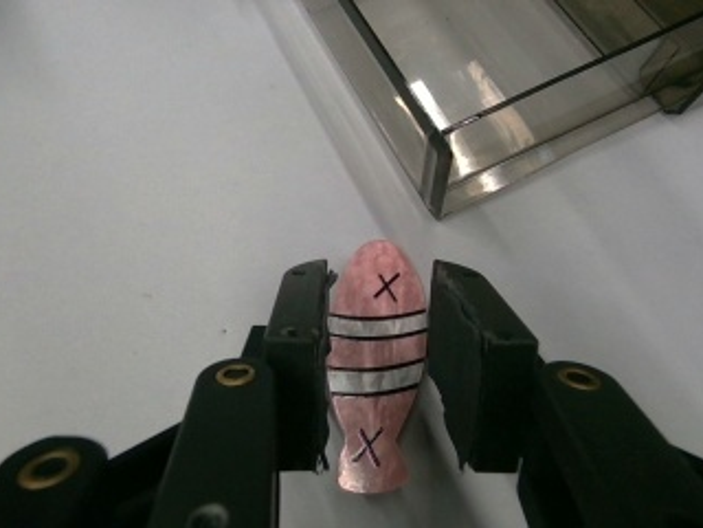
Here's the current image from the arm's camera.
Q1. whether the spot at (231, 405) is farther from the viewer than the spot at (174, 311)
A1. no

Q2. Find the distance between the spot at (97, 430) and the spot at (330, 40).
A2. roughly 0.12 m

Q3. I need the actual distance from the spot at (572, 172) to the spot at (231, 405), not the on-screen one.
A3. roughly 0.11 m

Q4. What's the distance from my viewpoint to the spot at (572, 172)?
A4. roughly 0.13 m

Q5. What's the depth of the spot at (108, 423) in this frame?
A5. roughly 0.11 m

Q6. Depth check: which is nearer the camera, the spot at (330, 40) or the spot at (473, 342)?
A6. the spot at (473, 342)

